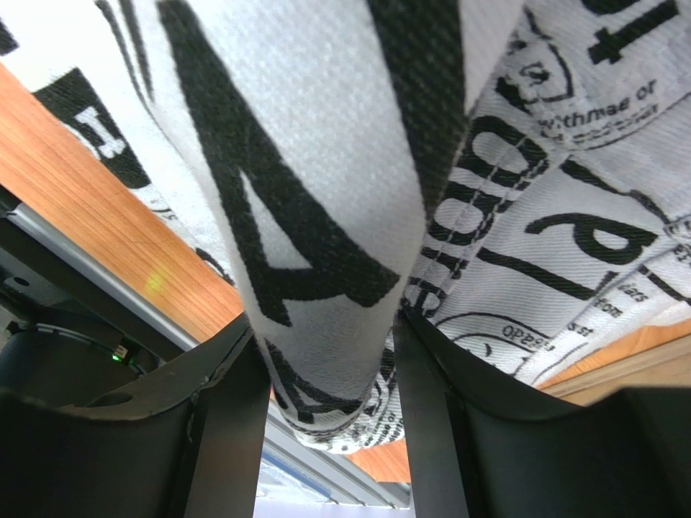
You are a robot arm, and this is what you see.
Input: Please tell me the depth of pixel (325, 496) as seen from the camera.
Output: 41.7 centimeters
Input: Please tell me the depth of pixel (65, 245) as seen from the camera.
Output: 18.0 centimeters
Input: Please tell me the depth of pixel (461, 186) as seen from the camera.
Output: 11.1 centimeters
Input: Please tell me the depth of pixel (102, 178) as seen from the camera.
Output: 14.5 centimeters
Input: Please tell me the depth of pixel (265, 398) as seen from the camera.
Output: 12.8 centimeters
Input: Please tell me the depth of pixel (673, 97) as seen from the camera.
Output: 9.2 centimeters
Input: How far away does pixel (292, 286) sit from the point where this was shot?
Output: 7.4 centimeters
